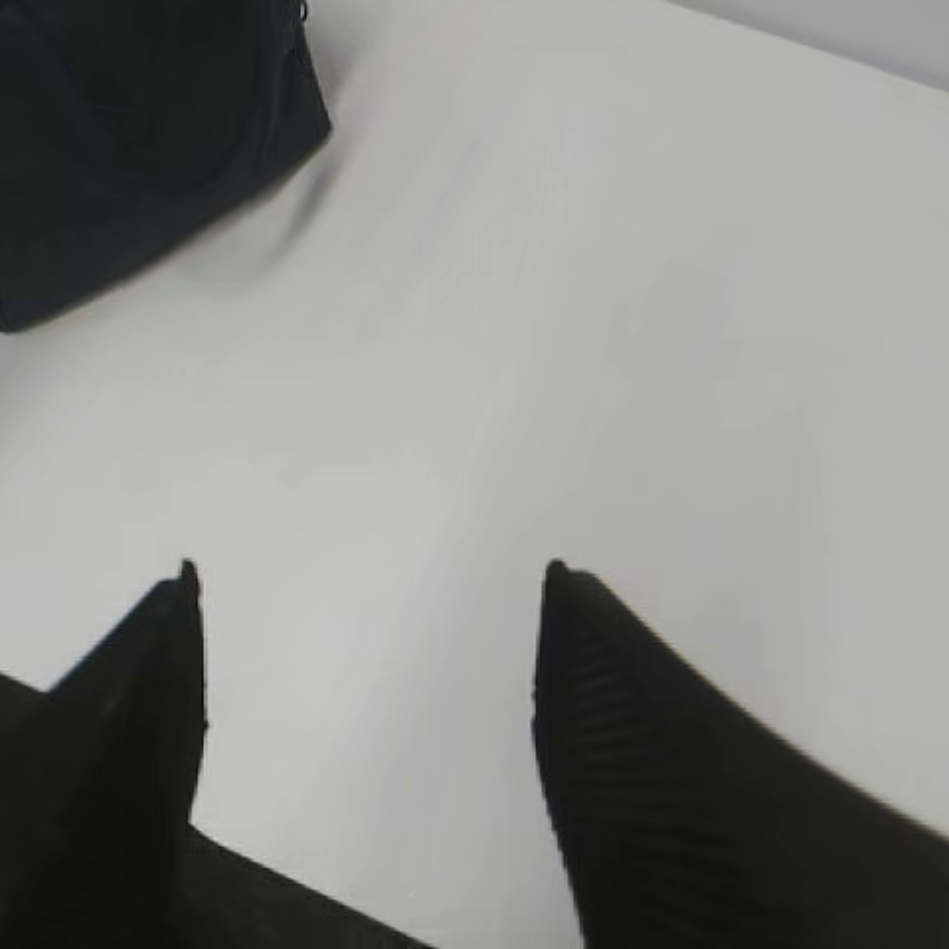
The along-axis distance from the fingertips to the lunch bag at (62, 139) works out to 34cm.
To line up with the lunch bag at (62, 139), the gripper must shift left.
